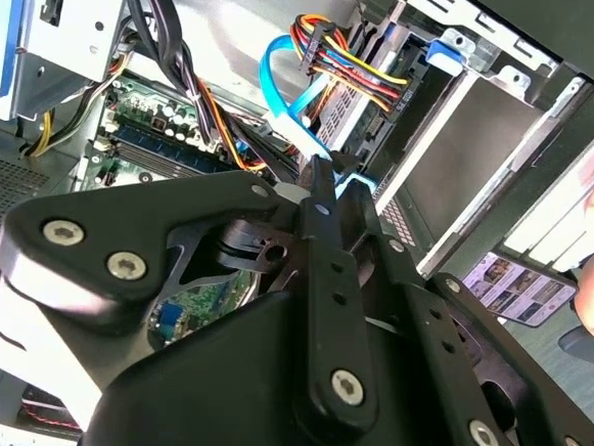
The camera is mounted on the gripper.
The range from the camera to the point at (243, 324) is 8 cm.
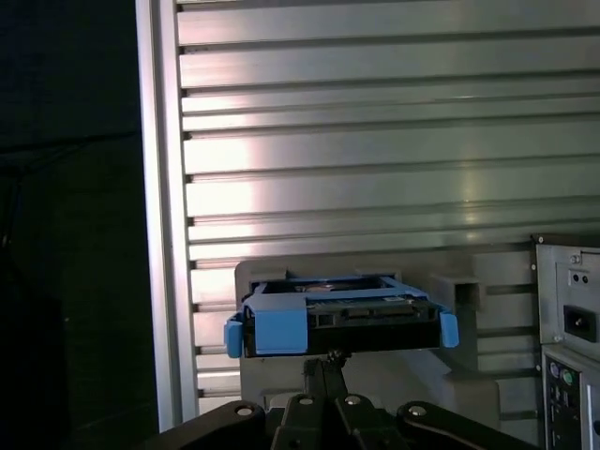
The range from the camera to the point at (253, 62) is 34 cm.
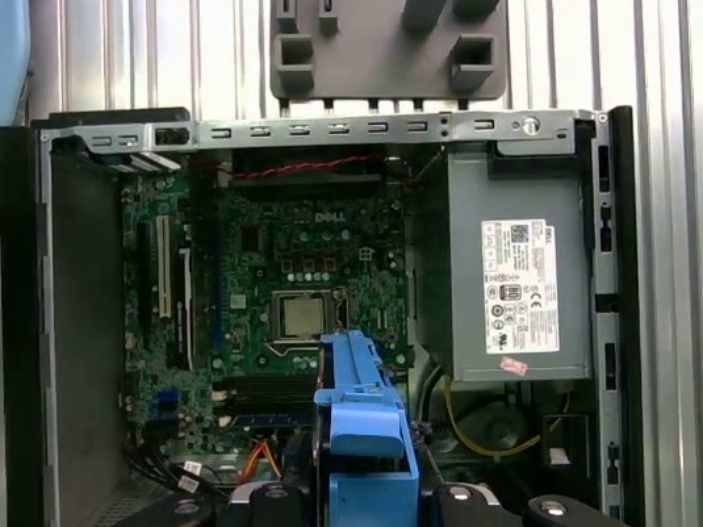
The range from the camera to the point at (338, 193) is 39 cm.
